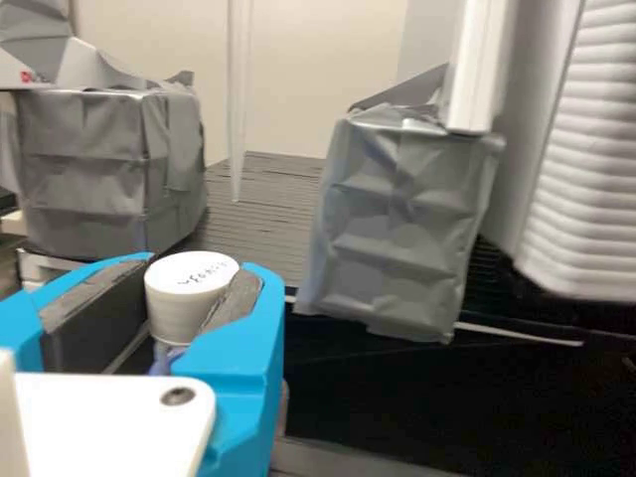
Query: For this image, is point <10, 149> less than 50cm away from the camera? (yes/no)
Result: yes
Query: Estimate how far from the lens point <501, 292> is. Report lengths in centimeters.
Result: 31.2cm
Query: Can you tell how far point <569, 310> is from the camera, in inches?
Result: 11.5in
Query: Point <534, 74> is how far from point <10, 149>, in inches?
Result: 12.9in
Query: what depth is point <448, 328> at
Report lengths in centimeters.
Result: 25.5cm
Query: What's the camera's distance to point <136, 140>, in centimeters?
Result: 27.4cm
